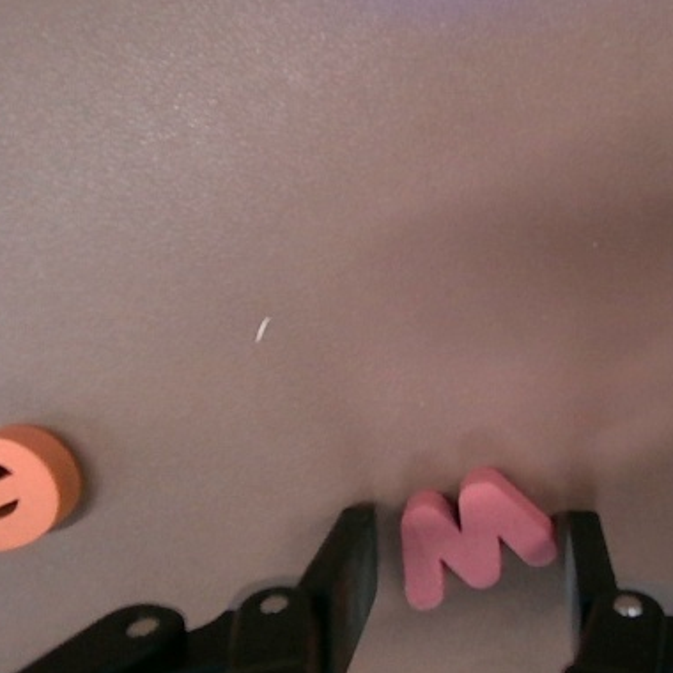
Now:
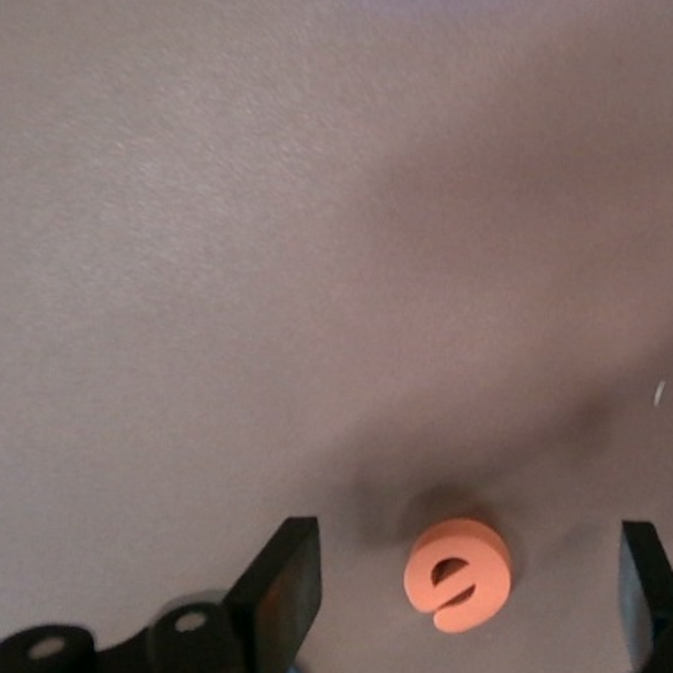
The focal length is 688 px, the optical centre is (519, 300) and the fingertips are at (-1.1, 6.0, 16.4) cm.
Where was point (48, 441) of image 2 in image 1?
out of view
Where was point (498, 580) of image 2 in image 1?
[45, 500]
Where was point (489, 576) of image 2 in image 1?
[35, 494]
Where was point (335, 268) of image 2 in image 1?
out of view
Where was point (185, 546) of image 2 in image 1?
out of view
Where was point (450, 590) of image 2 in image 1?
out of view
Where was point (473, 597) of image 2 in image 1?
[14, 514]
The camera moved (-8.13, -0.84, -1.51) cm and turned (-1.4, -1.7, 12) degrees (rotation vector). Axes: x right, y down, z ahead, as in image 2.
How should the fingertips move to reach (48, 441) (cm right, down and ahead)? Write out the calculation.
In image 1: out of view, so can't triangulate
Depth ≈ 16.3 cm
Right of the camera ≈ -11.3 cm
Down from the camera ≈ 3.4 cm
Offset = (right, down, depth) - fingertips = (-11.3, 3.4, 16.3) - (-1.1, 6.0, 16.4) = (-10.2, -2.6, -0.1) cm
Between the fingers? no
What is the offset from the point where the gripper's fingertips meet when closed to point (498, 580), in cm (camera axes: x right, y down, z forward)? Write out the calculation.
In image 1: (45, 500)
Lens distortion: small
Corrected for the turn = (45, 500) rotated by (1.4, 1.7, -12) degrees = (126, 568)
Shift in x = 126 - 498 = -372 px
Pixels from centre = 126 - 519 = -393 px
Depth = (focal length · move right - pixels from centre · move ahead) / shift = (688 · (-8.13) - (-393) · (-1.51)) / (-372) = (-5593.44 - 593.43) / (-372) = -6186.87 / (-372) = 16.6 cm
Right of the camera = (x - centre x) · depth / focal length = (498 - 519) · 16.6 / 688 = -0.5 cm
Down from the camera = (y - centre y) · depth / focal length = (580 - 300) · 16.6 / 688 = 6.8 cm
Offset = (right, down, depth) - fingertips = (-0.5, 6.8, 16.6) - (-1.1, 6.0, 16.4) = (0.6, 0.8, 0.2) cm
Between the fingers? yes
